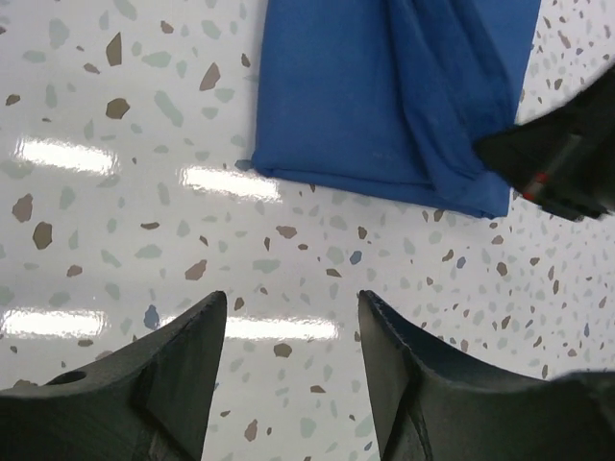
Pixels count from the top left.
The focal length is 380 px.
Depth reading at pixel [57, 302]?
=> 28.5 centimeters.
Depth-wise, how much farther is pixel [322, 180] than pixel [166, 423]?
=> 27.3 centimeters.
Based on this photo, what's the distance between pixel [77, 18] and pixel [166, 423]?
=> 32.0 centimeters.
As seen in the photo, which lies farther from the camera: pixel [580, 126] or pixel [112, 58]?
=> Pixel [112, 58].
Range to pixel [77, 18]?
=> 28.0 centimeters.
need distance pixel [57, 302] to pixel [190, 186]
=> 13.5 centimeters.
At what distance from the camera does pixel [190, 186] appear?
=> 32.0 centimeters.
